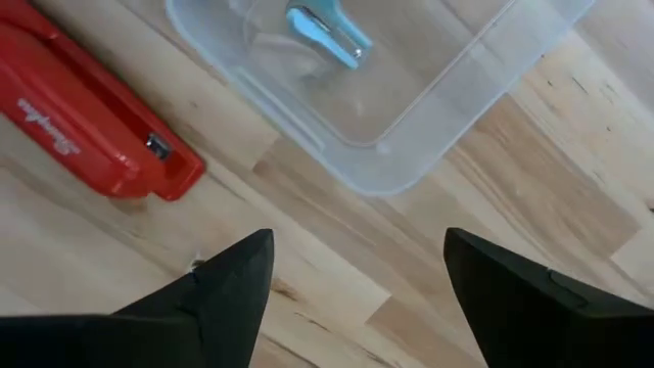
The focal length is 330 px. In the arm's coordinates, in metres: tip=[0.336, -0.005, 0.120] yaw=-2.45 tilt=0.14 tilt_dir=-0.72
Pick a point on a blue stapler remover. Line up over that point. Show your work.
Blue stapler remover: pixel (319, 20)
Where the gripper would land: (352, 170)
Gap right in the picture ≈ -0.021 m
Gap up in the picture ≈ 0.094 m
Picture right, in the arm's axes = (cos(yaw), sin(yaw)) = (cos(-2.45), sin(-2.45)) = (-0.770, -0.638)
Picture up, in the arm's axes = (-sin(yaw), cos(yaw)) = (0.638, -0.770)
Move = gap right * picture right + gap up * picture up = -0.021 * (-0.770, -0.638) + 0.094 * (0.638, -0.770) = (0.076, -0.059) m
Target = tip + move = (0.336, -0.005) + (0.076, -0.059) = (0.412, -0.064) m
Length of the move = sqrt(0.076^2 + (-0.059)^2) = 0.096 m
Already lined up (within 0.02 m)? 0.096 >= 0.02, so no
